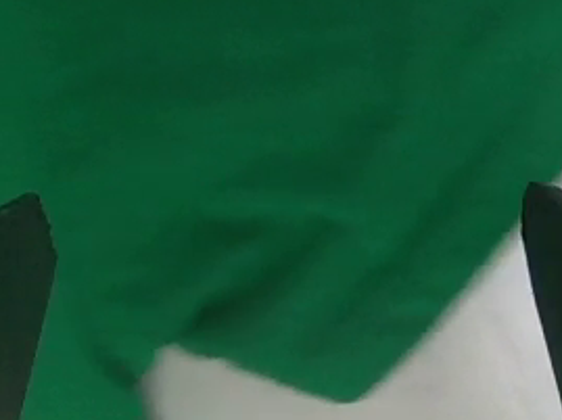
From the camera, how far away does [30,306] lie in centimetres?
14.0

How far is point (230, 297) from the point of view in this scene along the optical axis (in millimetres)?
240

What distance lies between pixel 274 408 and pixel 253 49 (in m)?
0.119

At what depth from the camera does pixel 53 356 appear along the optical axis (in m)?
0.258

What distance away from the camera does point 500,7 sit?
0.191 metres

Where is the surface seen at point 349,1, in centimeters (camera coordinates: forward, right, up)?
(19.1, 1.7, 5.0)

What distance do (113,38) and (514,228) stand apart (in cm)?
11.8

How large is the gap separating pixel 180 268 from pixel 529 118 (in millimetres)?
105

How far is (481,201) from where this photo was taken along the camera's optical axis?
0.714ft

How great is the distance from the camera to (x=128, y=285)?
0.241m

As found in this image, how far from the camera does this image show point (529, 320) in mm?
238

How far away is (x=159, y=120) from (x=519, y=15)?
94 mm

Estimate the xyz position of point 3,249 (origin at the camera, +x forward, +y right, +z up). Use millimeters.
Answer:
(126, -42, -6)

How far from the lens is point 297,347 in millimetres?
248

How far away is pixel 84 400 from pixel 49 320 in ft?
0.103

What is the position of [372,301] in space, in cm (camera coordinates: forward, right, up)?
(23.7, 2.6, -2.6)

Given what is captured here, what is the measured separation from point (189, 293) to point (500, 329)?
0.297ft

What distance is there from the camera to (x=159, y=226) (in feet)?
0.753
